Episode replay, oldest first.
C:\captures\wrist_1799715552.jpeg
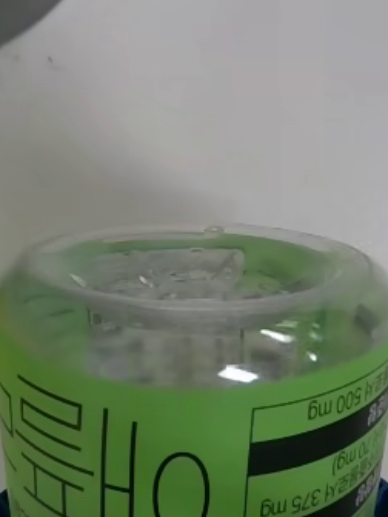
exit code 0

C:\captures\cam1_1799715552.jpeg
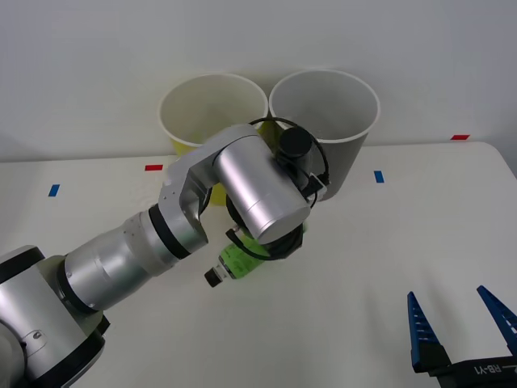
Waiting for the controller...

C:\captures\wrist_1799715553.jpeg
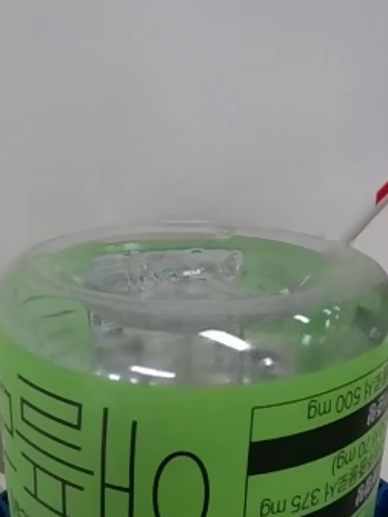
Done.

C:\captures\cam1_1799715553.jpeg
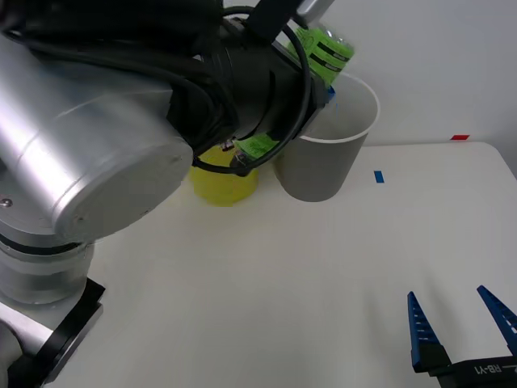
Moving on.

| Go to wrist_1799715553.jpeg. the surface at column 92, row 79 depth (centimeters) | 39.4 |
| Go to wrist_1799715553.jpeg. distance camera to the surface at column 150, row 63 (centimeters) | 42.0 |
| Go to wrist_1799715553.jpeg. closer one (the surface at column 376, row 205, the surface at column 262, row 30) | surface at column 262, row 30 |
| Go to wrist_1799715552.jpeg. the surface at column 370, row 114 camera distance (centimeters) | 19.0 |
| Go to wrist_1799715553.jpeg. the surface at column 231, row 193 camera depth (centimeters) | 52.0 |
